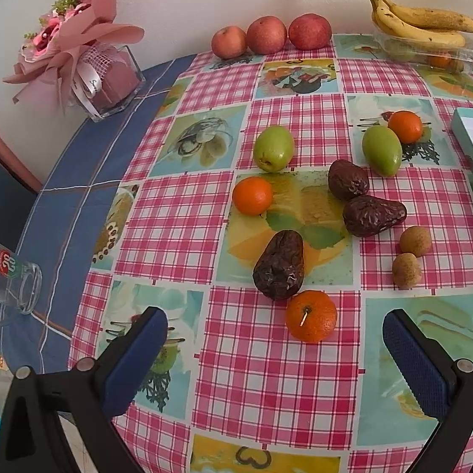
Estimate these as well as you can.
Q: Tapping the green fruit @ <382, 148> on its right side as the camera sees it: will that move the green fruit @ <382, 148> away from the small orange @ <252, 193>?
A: no
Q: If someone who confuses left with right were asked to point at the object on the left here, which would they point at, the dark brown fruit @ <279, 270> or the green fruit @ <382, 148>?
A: the green fruit
